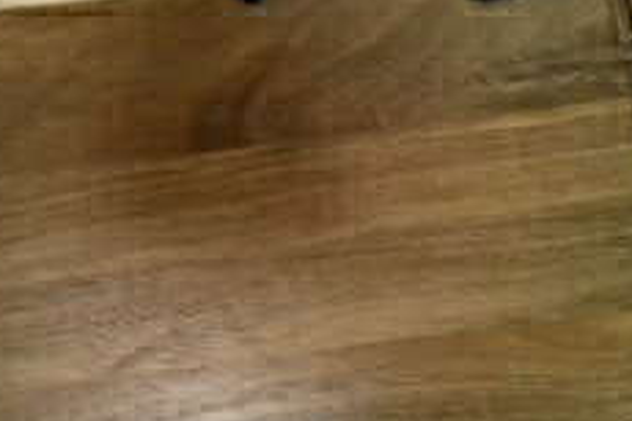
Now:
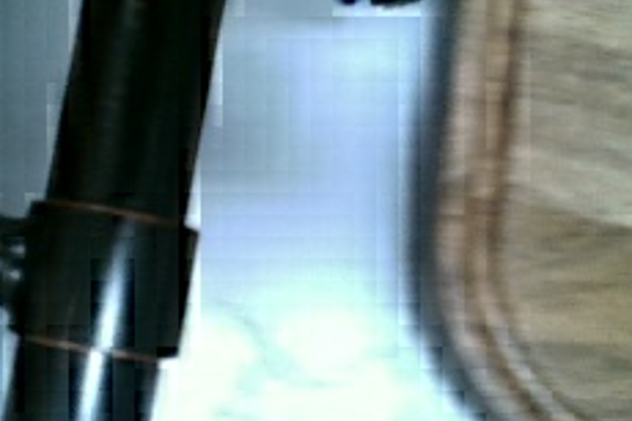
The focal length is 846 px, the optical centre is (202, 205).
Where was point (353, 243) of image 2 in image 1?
out of view
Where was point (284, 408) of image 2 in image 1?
out of view
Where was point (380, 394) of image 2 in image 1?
out of view
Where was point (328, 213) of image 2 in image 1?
out of view
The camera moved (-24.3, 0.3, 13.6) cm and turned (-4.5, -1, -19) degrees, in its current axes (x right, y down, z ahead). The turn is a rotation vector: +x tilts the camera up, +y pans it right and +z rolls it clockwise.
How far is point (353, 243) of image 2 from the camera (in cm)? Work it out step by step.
In image 1: out of view, so can't triangulate
Depth by eye ≈ 20.9 cm
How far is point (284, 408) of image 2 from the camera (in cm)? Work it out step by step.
In image 1: out of view, so can't triangulate
Depth by eye ≈ 20.5 cm
